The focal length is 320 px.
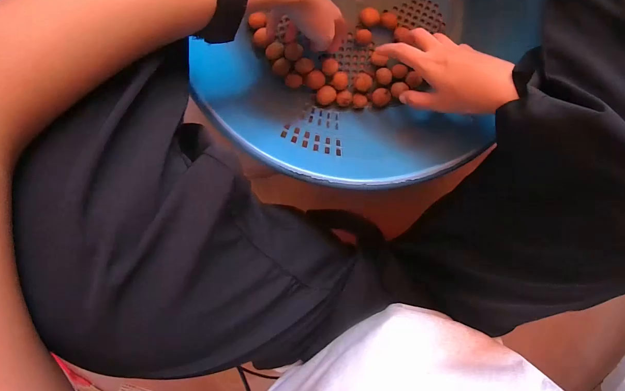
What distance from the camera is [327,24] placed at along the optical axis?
256 millimetres

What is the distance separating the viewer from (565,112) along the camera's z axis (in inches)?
4.42

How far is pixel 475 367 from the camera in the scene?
19.3cm

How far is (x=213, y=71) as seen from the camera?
11.24 inches

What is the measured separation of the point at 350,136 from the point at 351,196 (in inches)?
5.34

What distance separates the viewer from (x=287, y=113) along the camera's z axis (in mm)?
343

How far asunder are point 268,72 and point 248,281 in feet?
0.874

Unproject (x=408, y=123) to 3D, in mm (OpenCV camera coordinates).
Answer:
(109, -82, 347)

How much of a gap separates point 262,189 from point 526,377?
1.271ft

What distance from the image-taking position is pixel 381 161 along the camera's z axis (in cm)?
31.2

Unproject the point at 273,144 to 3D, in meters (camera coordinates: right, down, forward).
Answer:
(-0.037, -0.047, 0.296)

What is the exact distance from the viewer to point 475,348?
216 millimetres

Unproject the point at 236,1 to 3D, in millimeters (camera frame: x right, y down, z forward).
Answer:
(-46, -106, 151)

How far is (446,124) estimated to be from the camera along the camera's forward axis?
0.321 meters

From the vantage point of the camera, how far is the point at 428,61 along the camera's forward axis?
249 mm
